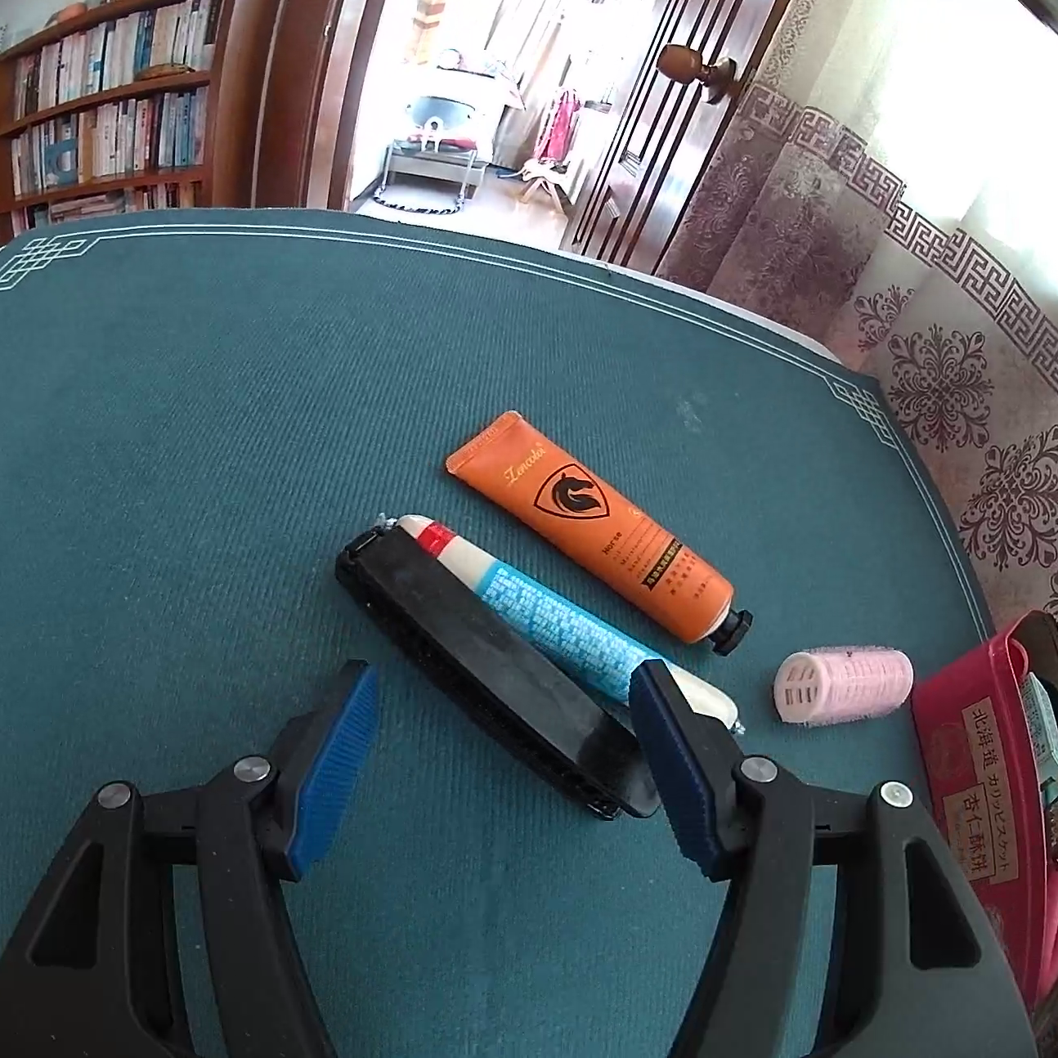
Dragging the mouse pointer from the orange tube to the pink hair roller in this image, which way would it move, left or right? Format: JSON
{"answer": "right"}
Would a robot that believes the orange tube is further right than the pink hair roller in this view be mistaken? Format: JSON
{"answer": "yes"}
